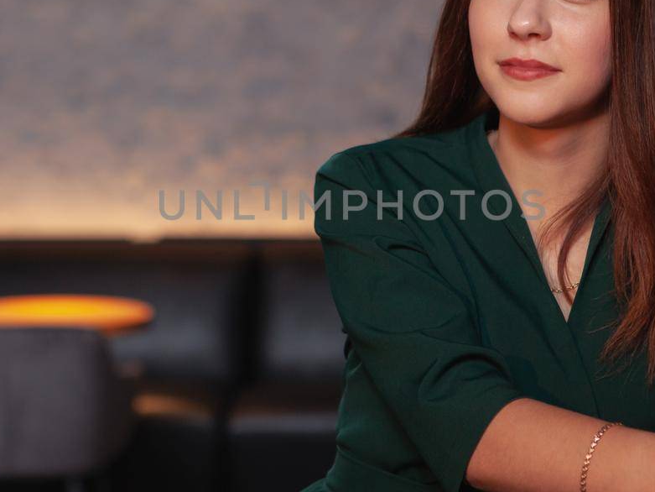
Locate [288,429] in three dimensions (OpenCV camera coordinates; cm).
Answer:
(-12, 59, 464)

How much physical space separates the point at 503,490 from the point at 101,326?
3.22 m

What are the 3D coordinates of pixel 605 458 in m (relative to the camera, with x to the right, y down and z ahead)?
(0.22, 0.17, 1.13)

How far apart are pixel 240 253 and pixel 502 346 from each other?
3928mm

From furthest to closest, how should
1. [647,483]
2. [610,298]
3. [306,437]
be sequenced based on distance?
[306,437], [610,298], [647,483]

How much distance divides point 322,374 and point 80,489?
3.65 ft

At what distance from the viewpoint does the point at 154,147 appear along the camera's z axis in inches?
215

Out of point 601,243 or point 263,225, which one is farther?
point 263,225

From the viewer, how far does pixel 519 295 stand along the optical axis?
141cm

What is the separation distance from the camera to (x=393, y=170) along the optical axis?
1471 mm

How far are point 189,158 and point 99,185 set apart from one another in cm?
36

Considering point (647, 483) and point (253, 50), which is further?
point (253, 50)

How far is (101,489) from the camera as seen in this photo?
15.2ft

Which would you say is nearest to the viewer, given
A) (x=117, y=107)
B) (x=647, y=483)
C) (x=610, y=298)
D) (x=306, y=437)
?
(x=647, y=483)

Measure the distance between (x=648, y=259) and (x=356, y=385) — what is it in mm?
319

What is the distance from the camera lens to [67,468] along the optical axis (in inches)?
158

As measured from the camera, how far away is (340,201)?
1.40m

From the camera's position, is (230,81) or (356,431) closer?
(356,431)

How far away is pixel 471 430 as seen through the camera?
1185mm

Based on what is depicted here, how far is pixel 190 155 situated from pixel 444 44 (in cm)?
394

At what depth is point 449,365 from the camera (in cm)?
123

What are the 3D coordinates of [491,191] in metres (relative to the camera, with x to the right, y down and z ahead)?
(0.17, -0.05, 1.45)

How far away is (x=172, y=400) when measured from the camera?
15.7 feet
